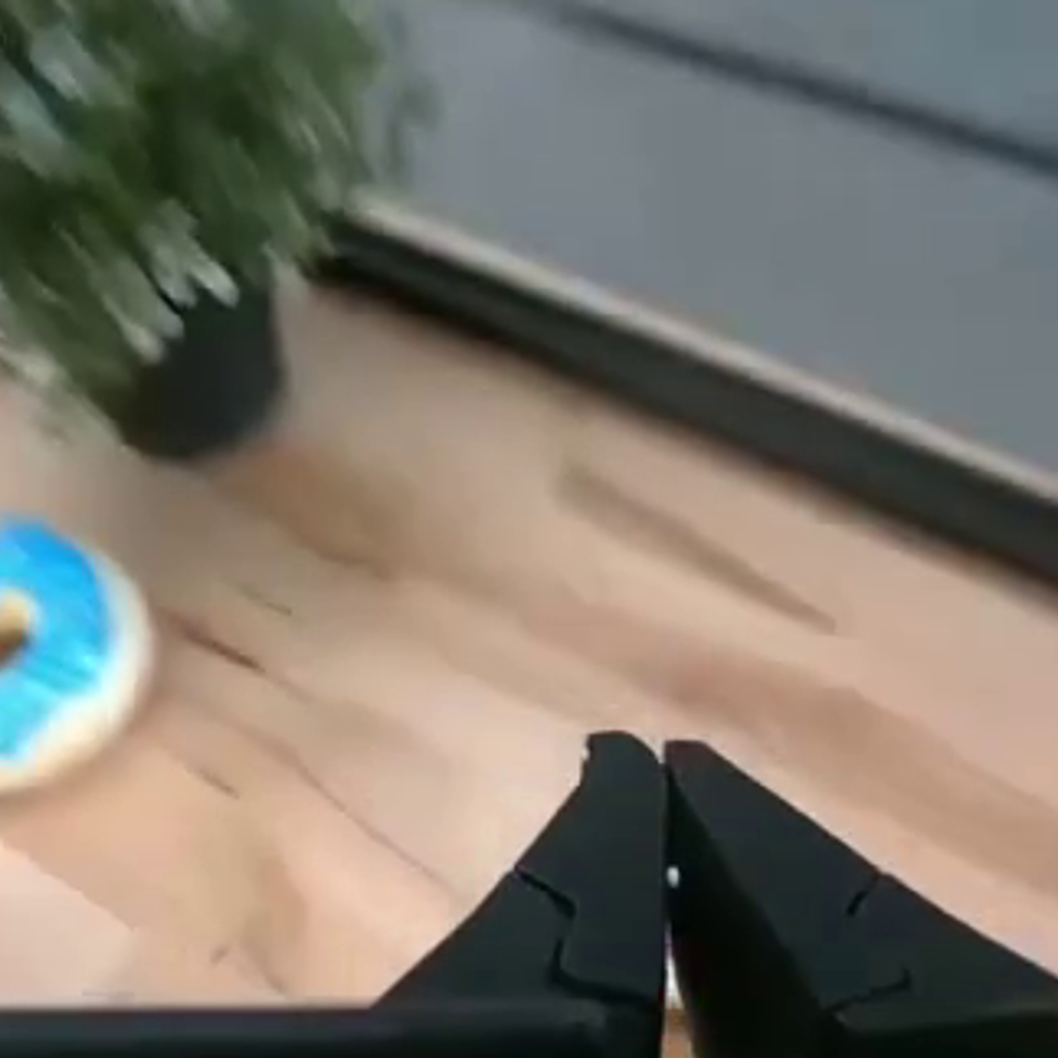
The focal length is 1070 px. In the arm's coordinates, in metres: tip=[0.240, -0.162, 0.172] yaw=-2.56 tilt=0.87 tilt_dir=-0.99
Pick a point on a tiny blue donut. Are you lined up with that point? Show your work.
Tiny blue donut: pixel (4, 637)
Going straight down, the gripper lands at: (603, 1029)
Offset right in the picture ≈ -0.172 m
Offset up in the picture ≈ 0.103 m
Picture right, in the arm's axes = (cos(yaw), sin(yaw)) = (cos(-2.56), sin(-2.56)) = (-0.836, -0.549)
Picture up, in the arm's axes = (-sin(yaw), cos(yaw)) = (0.549, -0.836)
Move = offset right · picture right + offset up · picture up = -0.172 · (-0.836, -0.549) + 0.103 · (0.549, -0.836) = (0.200, 0.008) m
New position = tip + move = (0.240, -0.162) + (0.200, 0.008) = (0.440, -0.154) m
Distance to move = √(0.200² + 0.008²) = 0.200 m
Lined up (within 0.02 m)? 0.200 ≥ 0.02, so no
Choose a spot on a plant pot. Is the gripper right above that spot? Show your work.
Plant pot: pixel (207, 391)
Going straight down, the gripper lands at: (603, 1029)
Offset right in the picture ≈ -0.123 m
Offset up in the picture ≈ 0.185 m
Picture right, in the arm's axes = (cos(yaw), sin(yaw)) = (cos(-2.56), sin(-2.56)) = (-0.836, -0.549)
Picture up, in the arm's axes = (-sin(yaw), cos(yaw)) = (0.549, -0.836)
Move = offset right · picture right + offset up · picture up = -0.123 · (-0.836, -0.549) + 0.185 · (0.549, -0.836) = (0.204, -0.087) m
New position = tip + move = (0.240, -0.162) + (0.204, -0.087) = (0.444, -0.249) m
Distance to move = √(0.204² + (-0.087)²) = 0.222 m
Lined up (within 0.02 m)? 0.222 ≥ 0.02, so no
